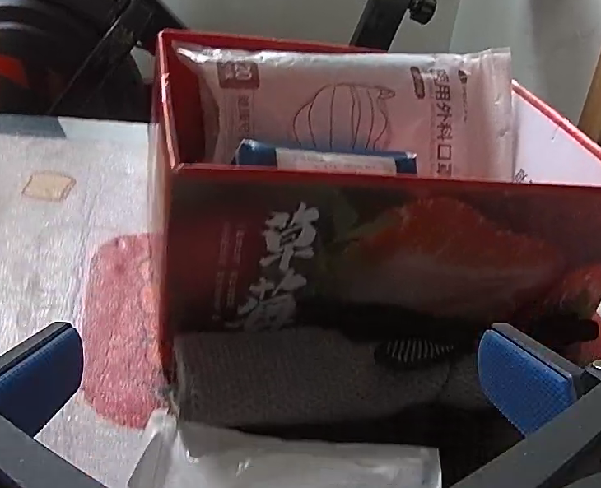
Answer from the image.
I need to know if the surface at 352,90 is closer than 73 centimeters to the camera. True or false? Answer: True
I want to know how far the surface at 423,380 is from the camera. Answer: Around 30.9 centimeters
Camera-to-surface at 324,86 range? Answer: Around 45.2 centimeters
